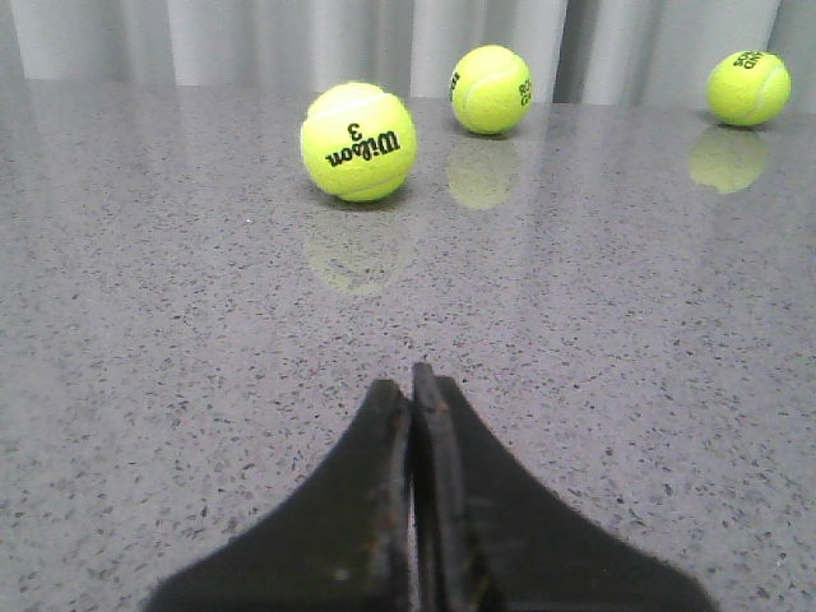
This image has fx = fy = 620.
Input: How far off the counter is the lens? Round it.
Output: Approximately 14 centimetres.
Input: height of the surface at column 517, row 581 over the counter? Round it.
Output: Approximately 9 centimetres.
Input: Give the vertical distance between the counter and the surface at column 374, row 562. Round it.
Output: Approximately 9 centimetres.
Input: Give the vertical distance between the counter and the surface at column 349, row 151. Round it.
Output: Approximately 4 centimetres.
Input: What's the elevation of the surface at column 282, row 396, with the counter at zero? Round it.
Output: Approximately 0 centimetres.
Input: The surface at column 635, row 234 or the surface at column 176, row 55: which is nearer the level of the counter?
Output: The surface at column 635, row 234.
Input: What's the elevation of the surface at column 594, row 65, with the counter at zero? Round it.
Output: Approximately 3 centimetres.
